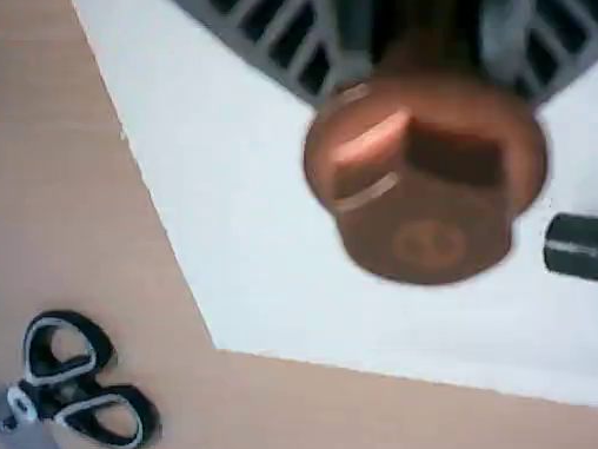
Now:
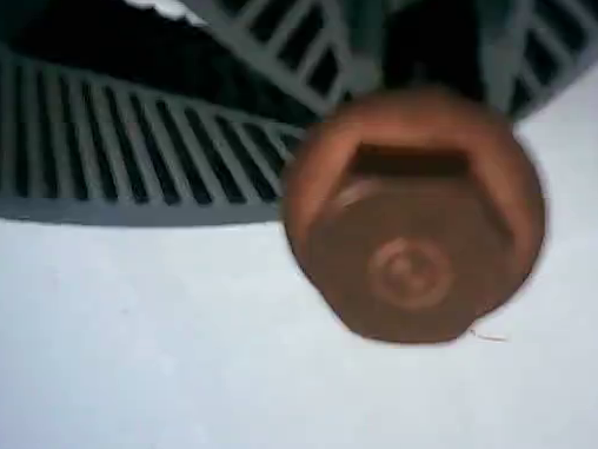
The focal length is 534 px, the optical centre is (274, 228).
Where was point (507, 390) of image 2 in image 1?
out of view
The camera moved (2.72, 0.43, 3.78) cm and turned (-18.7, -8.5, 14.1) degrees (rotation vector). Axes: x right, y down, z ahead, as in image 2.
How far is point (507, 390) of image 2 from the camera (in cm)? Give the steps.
In image 1: out of view, so can't triangulate
Depth by eye ≈ 28.2 cm
